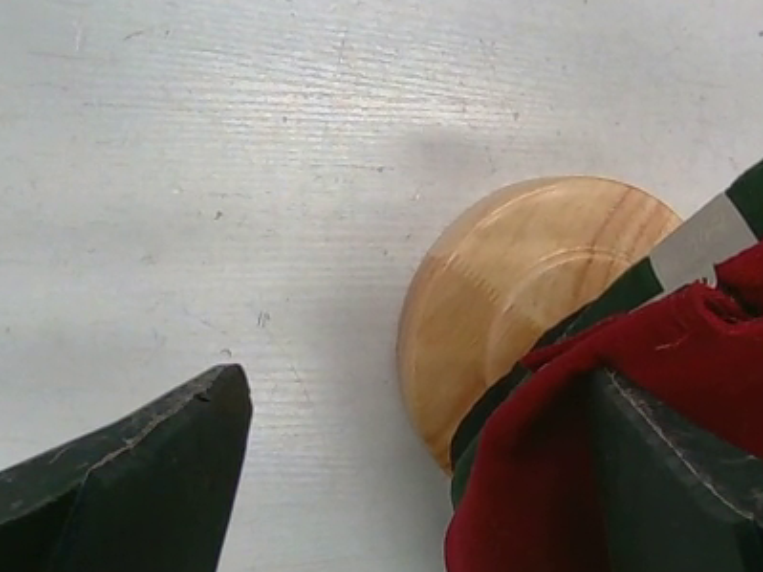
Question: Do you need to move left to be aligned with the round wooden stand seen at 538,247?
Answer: no

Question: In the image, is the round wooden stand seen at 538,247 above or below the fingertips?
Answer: above

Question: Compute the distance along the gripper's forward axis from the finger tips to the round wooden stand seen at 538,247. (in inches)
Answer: 5.3 inches

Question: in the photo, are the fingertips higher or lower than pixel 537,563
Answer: higher

